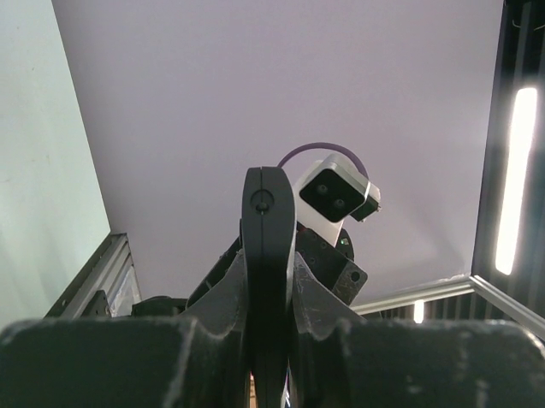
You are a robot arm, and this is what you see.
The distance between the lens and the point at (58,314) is 43.5 centimeters.
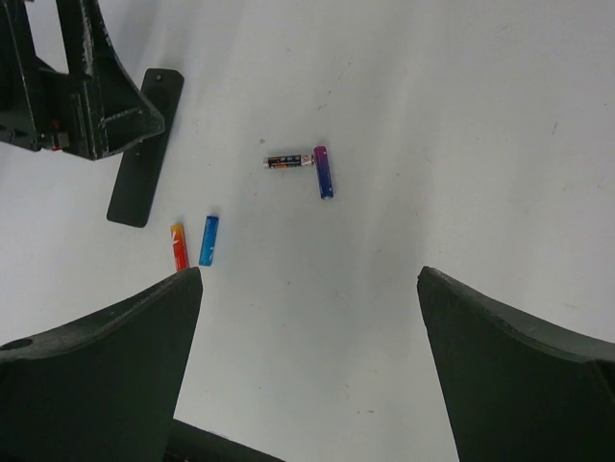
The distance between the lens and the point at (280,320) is 30.3 centimeters.
